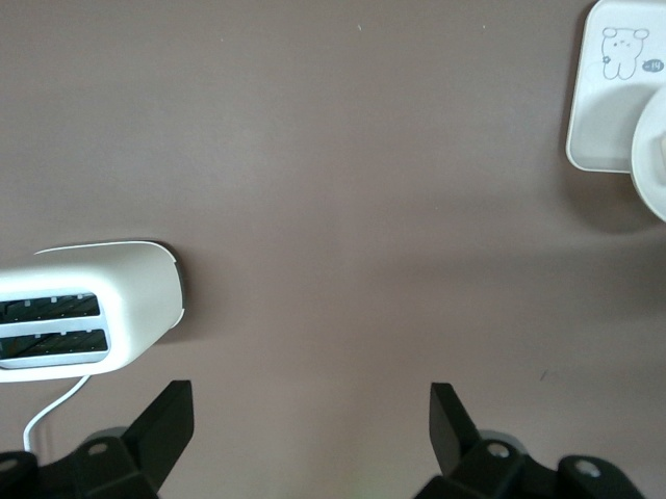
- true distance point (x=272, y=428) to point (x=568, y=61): 0.683 m.
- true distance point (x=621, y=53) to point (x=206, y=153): 0.569 m.
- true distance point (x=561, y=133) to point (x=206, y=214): 0.506 m.
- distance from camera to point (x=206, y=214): 0.571 m.
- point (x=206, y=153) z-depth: 0.554 m.
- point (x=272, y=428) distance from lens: 0.638 m.
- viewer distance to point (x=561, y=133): 0.551 m.
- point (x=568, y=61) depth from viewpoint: 0.533 m.
